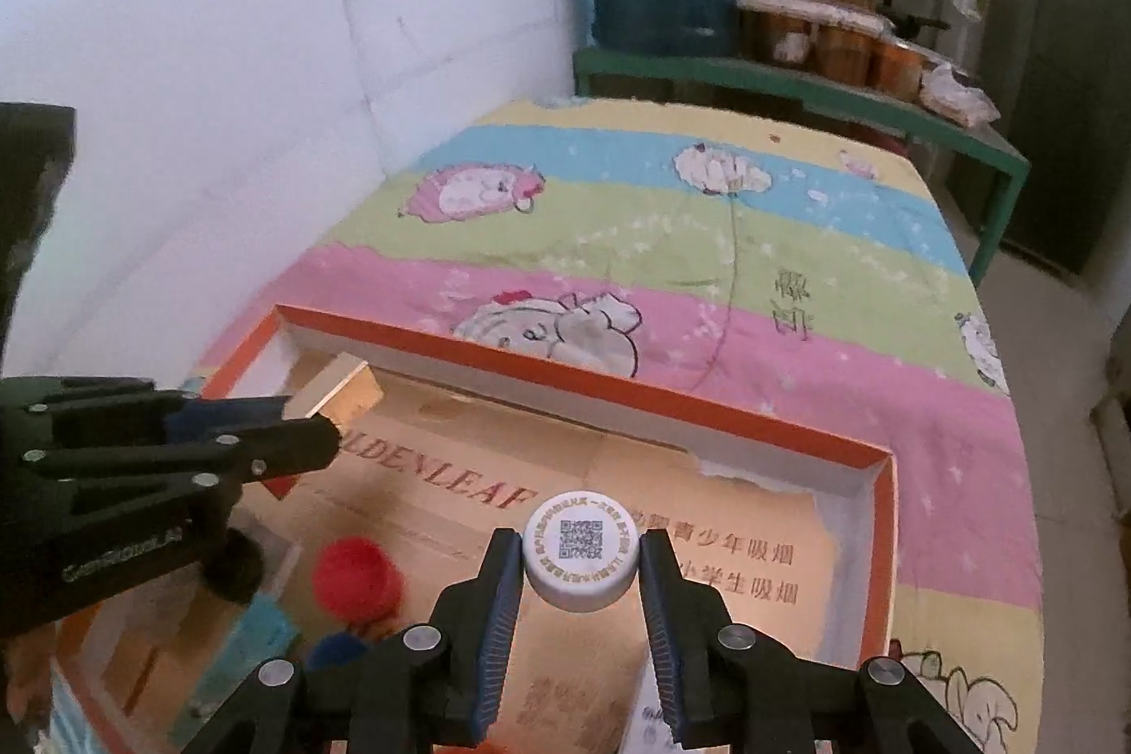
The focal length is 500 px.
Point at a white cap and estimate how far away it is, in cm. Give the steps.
Pixel: (577, 540)
Edges: (580, 491), (580, 611)
Size in the image = 611 - 491 = 120 px
Actual size ≈ 3.0 cm
Distance from the camera = focal length × actual size / size in the image = 500 × 3.0 / 120 = 12.5 cm
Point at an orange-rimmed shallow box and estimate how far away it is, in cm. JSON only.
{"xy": [773, 511], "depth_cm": 17.5}
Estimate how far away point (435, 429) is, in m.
0.207
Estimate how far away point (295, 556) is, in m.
0.167
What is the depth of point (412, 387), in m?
0.221
